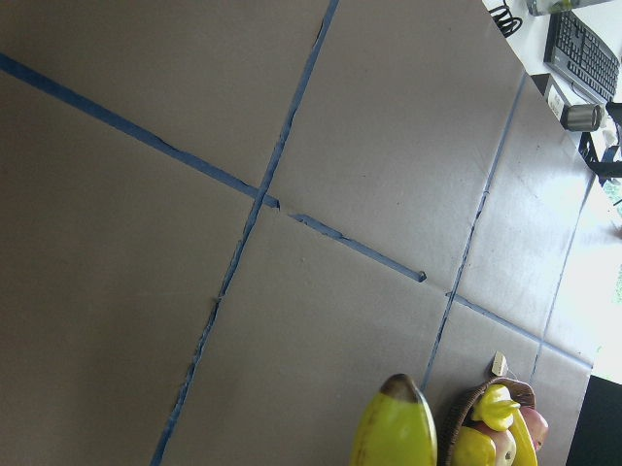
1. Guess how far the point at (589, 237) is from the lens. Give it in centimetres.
~106.5 cm.
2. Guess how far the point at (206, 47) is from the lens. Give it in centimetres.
~38.4 cm.
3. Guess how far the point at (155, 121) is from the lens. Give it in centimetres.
~36.5 cm.
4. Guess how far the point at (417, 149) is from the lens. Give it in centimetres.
~59.2 cm.
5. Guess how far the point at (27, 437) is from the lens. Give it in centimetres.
~33.4 cm.
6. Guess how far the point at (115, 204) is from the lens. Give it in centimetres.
~35.3 cm.
